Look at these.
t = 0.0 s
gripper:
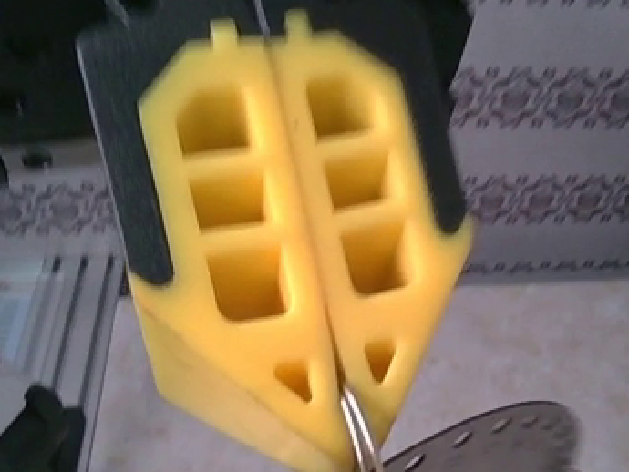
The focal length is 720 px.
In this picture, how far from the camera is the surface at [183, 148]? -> around 10.7 cm
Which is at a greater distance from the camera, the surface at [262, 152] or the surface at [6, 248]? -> the surface at [6, 248]
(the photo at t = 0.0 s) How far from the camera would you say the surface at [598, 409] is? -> around 68.8 cm
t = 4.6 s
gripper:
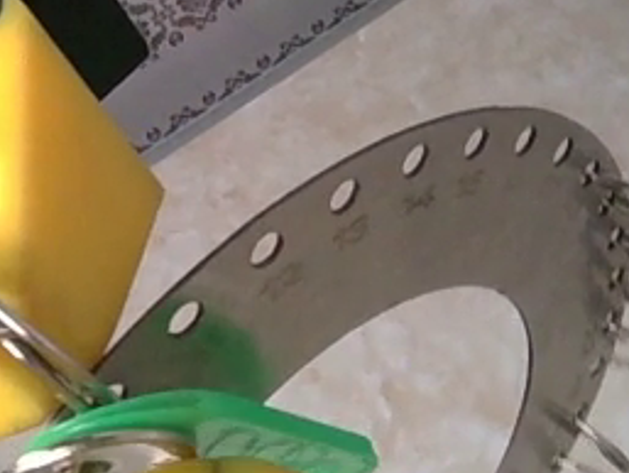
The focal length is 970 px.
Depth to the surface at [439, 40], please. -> around 77.5 cm
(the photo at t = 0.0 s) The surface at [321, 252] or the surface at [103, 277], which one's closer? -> the surface at [321, 252]
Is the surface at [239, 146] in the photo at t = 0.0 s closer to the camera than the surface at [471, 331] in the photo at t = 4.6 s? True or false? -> true
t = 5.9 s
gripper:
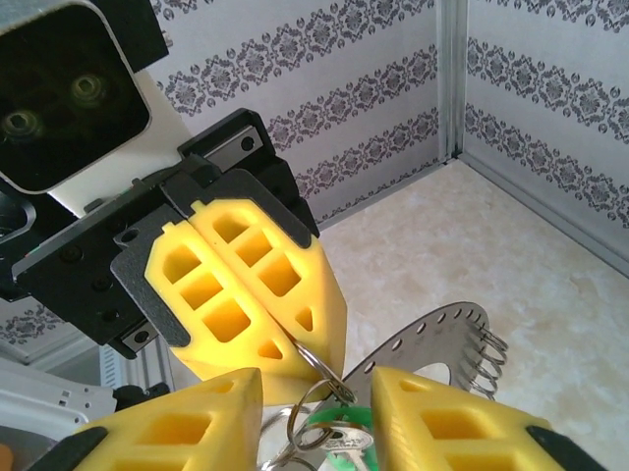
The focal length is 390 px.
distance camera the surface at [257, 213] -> around 11.8 cm
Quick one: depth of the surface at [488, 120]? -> around 75.8 cm
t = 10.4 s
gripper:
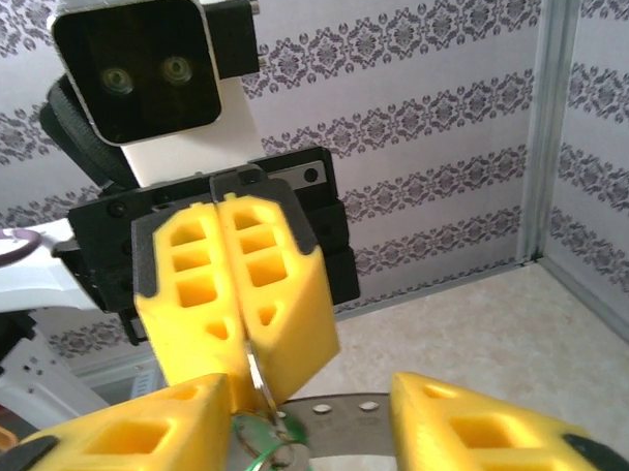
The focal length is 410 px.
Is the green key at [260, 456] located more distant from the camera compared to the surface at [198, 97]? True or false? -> false
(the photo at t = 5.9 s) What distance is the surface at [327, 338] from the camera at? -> around 10.0 cm
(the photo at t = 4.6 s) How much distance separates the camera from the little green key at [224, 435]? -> around 9.8 cm
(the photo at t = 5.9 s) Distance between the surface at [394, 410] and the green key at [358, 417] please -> around 3.2 cm
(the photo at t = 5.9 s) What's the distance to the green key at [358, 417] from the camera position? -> around 9.8 cm
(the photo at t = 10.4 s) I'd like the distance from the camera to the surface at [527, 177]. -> around 79.0 cm
